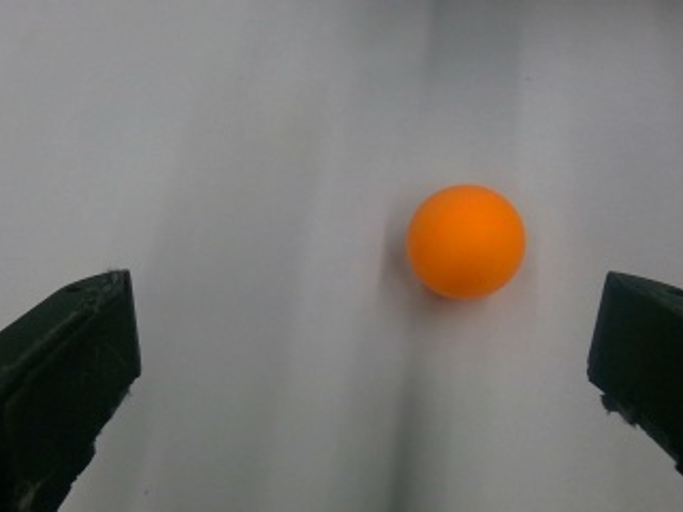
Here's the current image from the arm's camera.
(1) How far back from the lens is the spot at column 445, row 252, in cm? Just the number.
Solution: 15.4
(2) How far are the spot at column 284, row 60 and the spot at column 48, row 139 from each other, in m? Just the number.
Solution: 0.130
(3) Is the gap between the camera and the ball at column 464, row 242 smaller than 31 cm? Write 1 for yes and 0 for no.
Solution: 1
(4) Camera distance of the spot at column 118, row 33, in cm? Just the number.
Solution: 25.3
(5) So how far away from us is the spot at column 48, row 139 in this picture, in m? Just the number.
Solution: 0.233
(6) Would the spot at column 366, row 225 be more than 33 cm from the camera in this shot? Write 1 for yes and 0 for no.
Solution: 0
